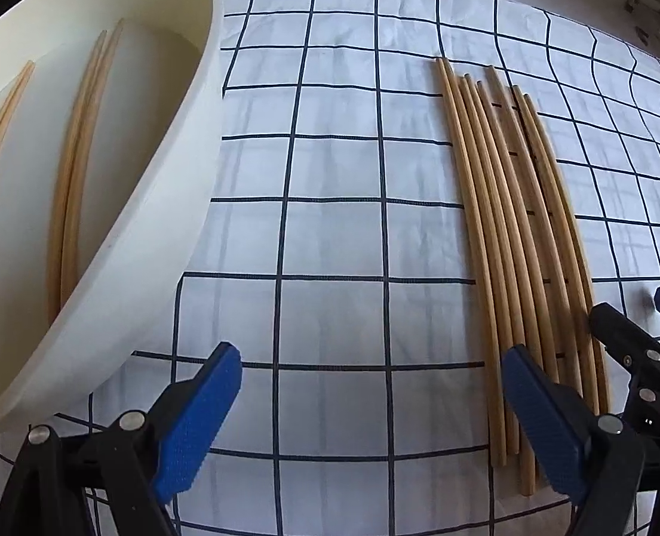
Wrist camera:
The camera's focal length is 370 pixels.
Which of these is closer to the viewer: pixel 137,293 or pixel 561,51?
Pixel 137,293.
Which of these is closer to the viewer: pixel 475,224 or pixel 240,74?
Pixel 475,224.
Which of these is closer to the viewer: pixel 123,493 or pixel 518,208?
Pixel 123,493.
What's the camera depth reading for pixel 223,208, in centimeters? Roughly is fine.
17 cm.
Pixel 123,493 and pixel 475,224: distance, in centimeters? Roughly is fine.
17 cm.
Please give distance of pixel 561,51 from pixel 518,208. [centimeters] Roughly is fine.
17 cm.
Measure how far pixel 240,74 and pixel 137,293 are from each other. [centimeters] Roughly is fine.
16 cm.
